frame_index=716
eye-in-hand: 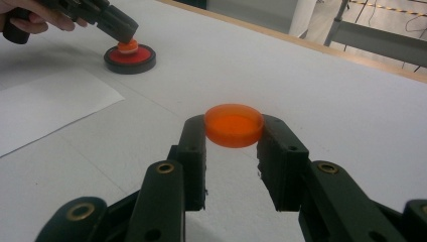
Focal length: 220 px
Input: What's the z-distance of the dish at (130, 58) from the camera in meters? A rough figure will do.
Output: 0.29 m
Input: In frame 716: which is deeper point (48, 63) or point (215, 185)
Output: Point (48, 63)
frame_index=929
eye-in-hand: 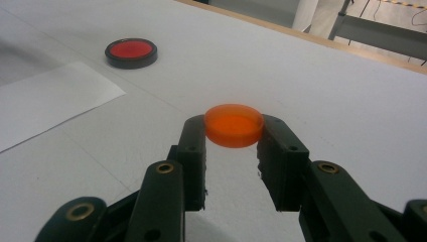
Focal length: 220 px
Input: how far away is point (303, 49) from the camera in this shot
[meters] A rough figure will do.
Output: 0.36 m
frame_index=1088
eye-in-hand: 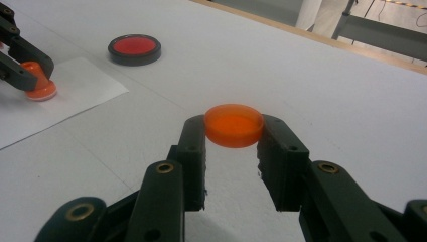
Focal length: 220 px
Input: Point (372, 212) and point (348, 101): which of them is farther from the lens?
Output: Point (348, 101)
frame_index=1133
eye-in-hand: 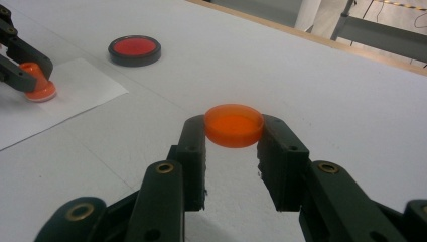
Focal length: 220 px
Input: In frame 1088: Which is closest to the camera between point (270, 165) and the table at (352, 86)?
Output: Point (270, 165)
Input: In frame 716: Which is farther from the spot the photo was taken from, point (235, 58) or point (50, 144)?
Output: Point (235, 58)
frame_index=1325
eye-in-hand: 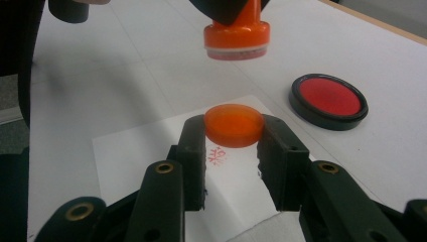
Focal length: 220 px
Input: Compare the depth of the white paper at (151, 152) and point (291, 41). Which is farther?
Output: Point (291, 41)
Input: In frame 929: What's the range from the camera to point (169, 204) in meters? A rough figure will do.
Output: 0.05 m
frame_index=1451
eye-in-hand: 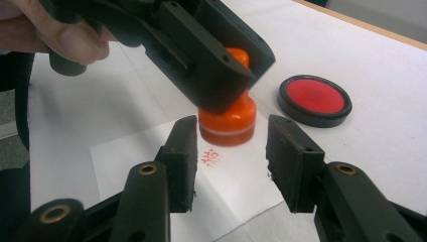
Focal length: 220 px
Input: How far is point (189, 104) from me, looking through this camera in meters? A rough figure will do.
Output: 0.22 m
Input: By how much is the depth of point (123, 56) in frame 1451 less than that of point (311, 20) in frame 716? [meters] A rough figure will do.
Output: 1.84 m
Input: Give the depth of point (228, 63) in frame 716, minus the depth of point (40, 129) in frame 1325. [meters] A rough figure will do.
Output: 0.16 m
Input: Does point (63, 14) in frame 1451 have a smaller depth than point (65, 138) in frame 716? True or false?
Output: True
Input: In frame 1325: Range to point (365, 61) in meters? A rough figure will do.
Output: 0.28 m
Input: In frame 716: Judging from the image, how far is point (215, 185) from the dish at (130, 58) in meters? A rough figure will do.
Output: 0.21 m
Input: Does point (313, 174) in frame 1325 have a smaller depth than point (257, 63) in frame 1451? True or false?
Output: True
